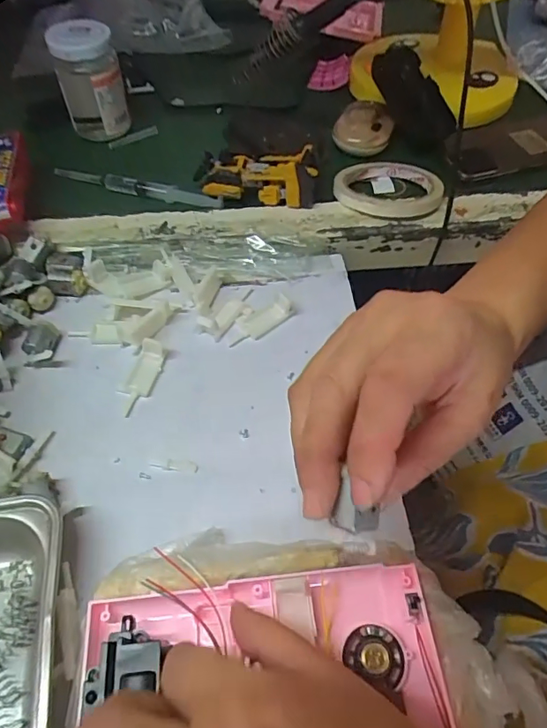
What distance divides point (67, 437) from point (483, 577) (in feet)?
0.989

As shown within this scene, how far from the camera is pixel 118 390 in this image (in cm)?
36.1

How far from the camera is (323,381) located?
0.199m

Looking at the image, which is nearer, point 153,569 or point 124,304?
point 153,569

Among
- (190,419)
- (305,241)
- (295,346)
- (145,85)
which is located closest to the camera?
(190,419)

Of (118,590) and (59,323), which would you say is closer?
(118,590)

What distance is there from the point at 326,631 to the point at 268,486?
9.6 centimetres

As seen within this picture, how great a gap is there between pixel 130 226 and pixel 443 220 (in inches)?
10.94

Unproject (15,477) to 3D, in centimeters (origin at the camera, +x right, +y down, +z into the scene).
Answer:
(-16.3, 7.2, 31.6)

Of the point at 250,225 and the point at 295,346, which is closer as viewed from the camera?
the point at 295,346

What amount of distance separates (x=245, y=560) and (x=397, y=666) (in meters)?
0.086

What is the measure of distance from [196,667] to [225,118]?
543mm

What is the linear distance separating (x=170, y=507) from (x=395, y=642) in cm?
15.1

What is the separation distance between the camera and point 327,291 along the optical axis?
0.417m

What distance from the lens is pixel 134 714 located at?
0.169 meters

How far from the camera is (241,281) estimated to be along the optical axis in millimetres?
422

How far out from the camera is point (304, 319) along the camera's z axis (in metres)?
0.399

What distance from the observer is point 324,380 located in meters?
0.198

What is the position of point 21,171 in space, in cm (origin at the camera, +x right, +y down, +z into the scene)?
(-24.1, -18.5, 47.8)

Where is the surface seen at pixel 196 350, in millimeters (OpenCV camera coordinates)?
(-59, -11, 385)

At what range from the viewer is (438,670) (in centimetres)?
22.8

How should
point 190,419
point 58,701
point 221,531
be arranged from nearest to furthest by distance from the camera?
point 58,701
point 221,531
point 190,419

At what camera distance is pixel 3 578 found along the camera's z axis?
28.6cm
